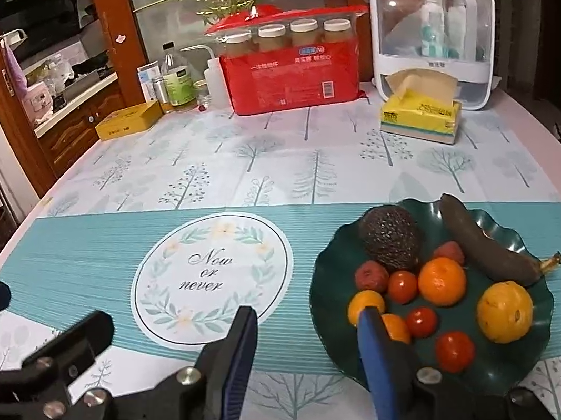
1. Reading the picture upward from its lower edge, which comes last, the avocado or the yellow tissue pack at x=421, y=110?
the yellow tissue pack
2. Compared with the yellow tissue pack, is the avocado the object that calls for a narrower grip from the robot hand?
yes
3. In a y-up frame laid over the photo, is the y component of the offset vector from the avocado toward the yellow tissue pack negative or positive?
positive
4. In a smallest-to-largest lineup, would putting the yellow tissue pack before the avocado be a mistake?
yes
